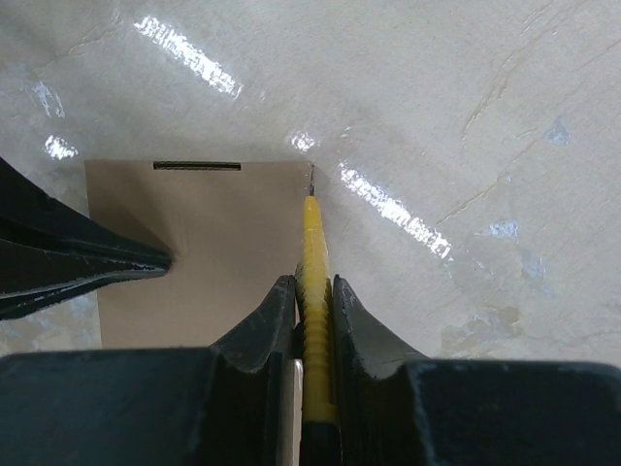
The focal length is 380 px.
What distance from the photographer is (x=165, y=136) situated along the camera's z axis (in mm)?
246

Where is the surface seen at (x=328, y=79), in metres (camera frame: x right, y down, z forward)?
(0.006, -0.101, 0.239)

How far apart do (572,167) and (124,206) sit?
0.933ft

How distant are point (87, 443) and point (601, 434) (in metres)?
0.040

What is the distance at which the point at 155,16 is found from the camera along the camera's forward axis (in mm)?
232

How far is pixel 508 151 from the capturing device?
0.814 feet

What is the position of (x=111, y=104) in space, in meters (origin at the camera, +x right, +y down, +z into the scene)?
(-0.132, -0.086, 0.242)

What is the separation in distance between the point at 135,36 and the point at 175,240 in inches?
5.12

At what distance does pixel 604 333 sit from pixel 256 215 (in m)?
0.261

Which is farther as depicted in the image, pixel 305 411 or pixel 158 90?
pixel 158 90

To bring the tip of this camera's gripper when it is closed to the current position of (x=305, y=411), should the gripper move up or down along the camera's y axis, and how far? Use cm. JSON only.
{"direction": "down", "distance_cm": 2.5}

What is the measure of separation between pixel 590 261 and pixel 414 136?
0.498 feet

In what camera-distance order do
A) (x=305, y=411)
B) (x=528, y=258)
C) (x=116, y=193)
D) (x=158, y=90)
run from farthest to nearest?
(x=528, y=258)
(x=158, y=90)
(x=116, y=193)
(x=305, y=411)

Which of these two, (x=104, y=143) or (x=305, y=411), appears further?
(x=104, y=143)

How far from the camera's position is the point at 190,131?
245mm

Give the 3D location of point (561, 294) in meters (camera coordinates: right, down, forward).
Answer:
(0.172, 0.039, 0.267)

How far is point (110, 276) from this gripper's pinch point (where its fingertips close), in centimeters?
10.7

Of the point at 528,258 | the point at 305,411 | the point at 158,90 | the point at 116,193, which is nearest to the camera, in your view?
the point at 305,411

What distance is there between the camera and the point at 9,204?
13.4cm

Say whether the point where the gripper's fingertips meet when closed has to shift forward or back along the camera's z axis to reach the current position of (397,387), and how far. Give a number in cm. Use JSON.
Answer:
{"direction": "back", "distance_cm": 11.0}

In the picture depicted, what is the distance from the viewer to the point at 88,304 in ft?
0.874

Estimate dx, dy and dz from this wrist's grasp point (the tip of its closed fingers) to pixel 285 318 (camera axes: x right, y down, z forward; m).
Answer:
(-0.007, 0.003, -0.050)

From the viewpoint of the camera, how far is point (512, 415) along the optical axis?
31 mm

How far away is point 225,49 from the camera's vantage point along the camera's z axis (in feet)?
0.774

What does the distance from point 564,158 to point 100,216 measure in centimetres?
29.4

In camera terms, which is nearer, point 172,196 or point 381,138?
point 172,196

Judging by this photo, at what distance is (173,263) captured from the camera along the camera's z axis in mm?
227
